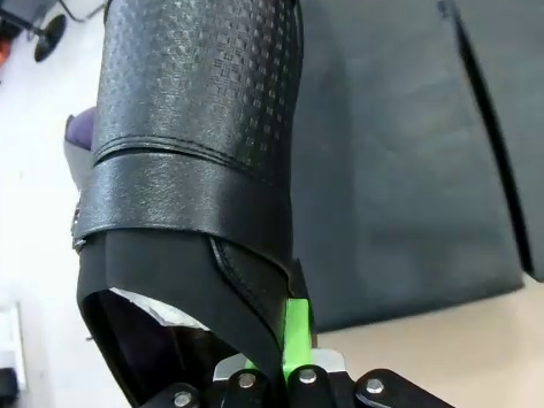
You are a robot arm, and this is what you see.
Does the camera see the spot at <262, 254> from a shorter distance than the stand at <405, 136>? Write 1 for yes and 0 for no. 1
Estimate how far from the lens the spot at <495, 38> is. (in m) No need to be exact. 0.24 m
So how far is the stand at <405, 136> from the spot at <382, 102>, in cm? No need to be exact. 3 cm
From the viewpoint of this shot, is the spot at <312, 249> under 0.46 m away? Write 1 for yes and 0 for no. 1
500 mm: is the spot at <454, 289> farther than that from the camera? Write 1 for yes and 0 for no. 0
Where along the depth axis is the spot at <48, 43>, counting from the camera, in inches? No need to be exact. 94 in
